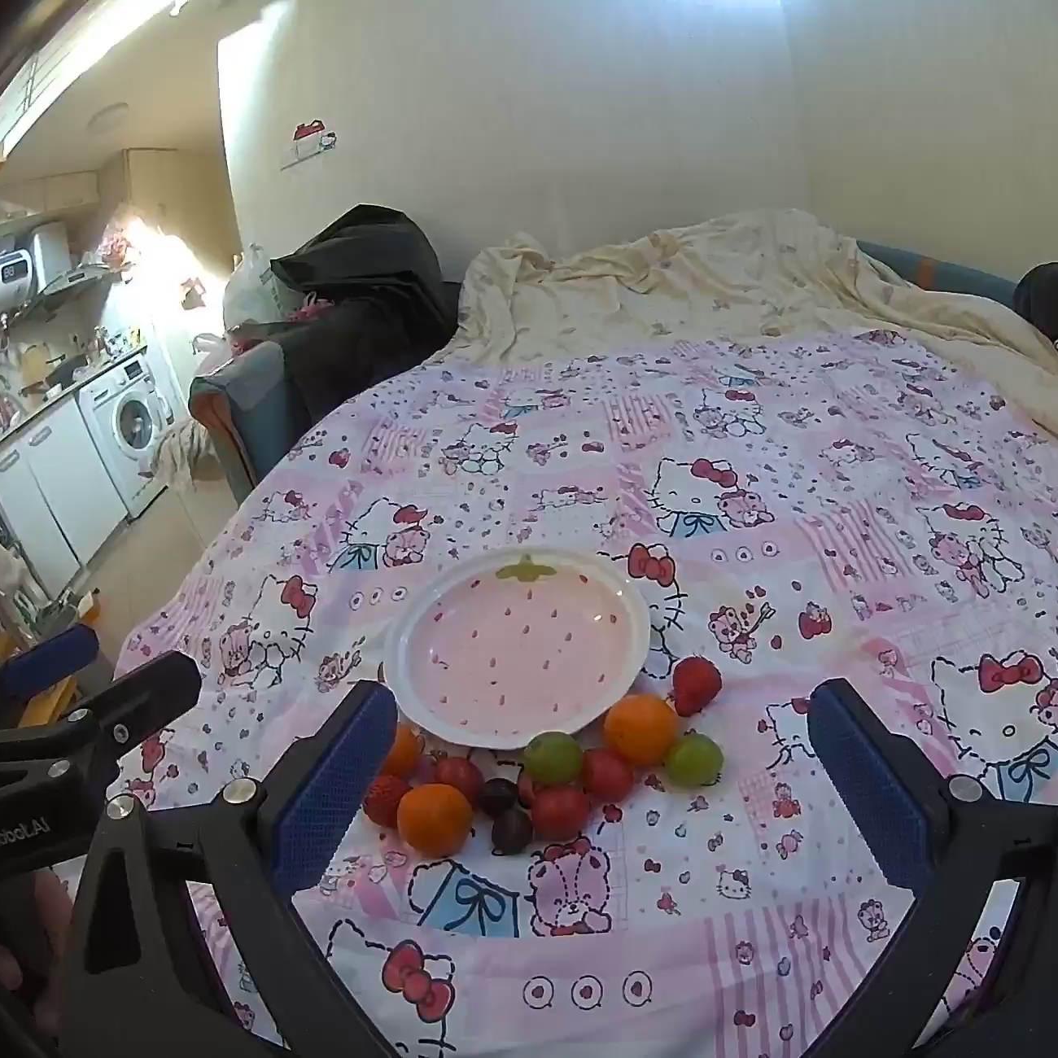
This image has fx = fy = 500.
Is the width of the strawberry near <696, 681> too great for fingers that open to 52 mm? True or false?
false
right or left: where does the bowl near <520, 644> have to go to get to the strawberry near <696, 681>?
right
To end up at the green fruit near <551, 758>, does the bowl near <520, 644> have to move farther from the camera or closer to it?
closer
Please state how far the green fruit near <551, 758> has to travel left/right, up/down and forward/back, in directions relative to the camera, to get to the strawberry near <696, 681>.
right by 86 mm, then up by 31 mm, then forward by 45 mm
